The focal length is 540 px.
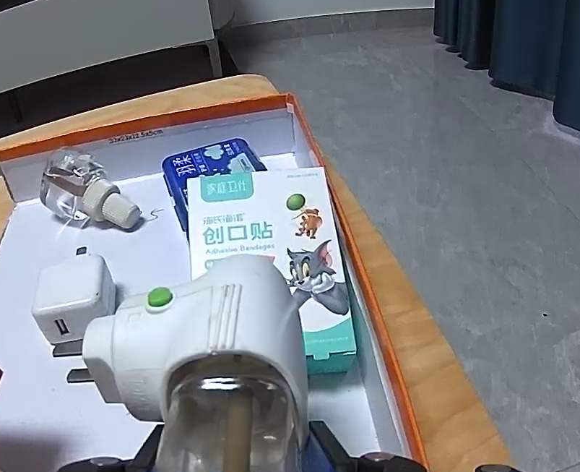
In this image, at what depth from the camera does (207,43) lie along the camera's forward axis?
1322 millimetres

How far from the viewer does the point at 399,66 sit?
1.527 meters

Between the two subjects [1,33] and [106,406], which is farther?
[1,33]

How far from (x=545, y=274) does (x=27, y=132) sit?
798 mm

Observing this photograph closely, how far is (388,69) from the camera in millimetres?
1514

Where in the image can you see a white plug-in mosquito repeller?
(204, 350)

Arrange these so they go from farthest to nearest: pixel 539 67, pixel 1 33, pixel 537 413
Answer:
pixel 539 67
pixel 1 33
pixel 537 413

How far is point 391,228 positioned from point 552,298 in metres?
0.310

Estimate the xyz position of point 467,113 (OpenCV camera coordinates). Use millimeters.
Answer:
(450, -317, 1293)

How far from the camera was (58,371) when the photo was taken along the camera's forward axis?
0.262m

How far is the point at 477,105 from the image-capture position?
1.319 metres

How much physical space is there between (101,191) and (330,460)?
0.280 m

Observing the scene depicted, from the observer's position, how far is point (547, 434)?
61.8 cm

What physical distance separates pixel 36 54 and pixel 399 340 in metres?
1.229

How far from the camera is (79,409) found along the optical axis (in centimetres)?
24.2

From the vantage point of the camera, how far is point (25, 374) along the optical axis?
0.856ft

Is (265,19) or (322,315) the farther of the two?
(265,19)

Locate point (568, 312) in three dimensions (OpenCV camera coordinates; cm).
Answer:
(44.9, 10.8, 77.7)
